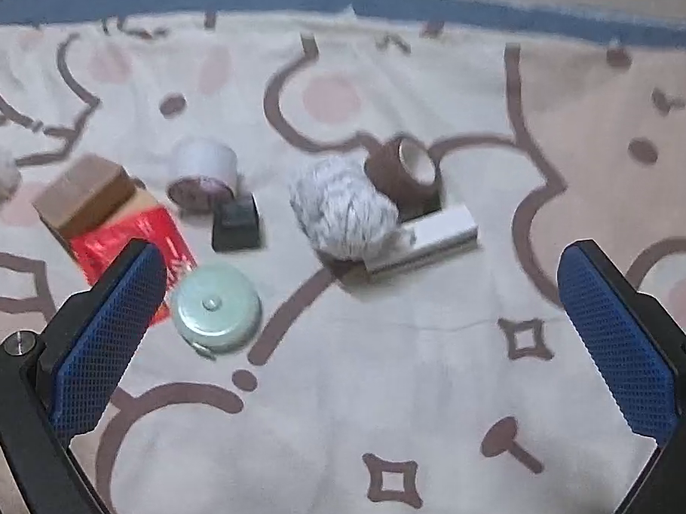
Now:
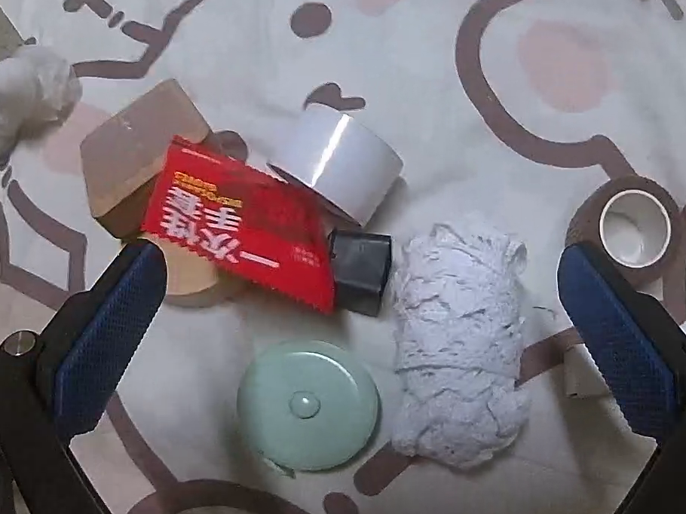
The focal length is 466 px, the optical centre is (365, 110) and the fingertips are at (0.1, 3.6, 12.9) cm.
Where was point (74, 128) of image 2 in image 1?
[21, 197]
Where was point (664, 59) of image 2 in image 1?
[396, 79]
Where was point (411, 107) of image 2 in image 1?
[240, 142]
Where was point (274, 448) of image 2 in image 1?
[198, 333]
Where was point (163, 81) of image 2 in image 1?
[84, 156]
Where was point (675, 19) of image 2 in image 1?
[405, 54]
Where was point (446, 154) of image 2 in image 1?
[265, 163]
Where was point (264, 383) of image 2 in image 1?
[183, 297]
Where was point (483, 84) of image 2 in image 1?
[282, 120]
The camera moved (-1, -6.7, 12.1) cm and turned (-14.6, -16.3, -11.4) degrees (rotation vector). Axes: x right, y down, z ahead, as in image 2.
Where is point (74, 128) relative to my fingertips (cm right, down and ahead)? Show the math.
Same point in image 1: (21, 197)
Lens distortion: too large to triangulate
Estimated depth ≈ 22.7 cm
Right of the camera ≈ -16.5 cm
Down from the camera ≈ 1.0 cm
Offset = (right, down, depth) - fingertips = (-16.5, 1.0, 22.7) - (0.1, 3.6, 12.9) = (-16.6, -2.6, 9.8) cm
Would closing now pinch that exact spot? no
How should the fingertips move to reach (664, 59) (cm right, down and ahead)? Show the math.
Same point in image 1: (396, 79)
Lens distortion: too large to triangulate
Estimated depth ≈ 18.3 cm
Right of the camera ≈ 13.9 cm
Down from the camera ≈ -2.3 cm
Offset = (right, down, depth) - fingertips = (13.9, -2.3, 18.3) - (0.1, 3.6, 12.9) = (13.8, -5.9, 5.4) cm
Would closing now pinch that exact spot? no
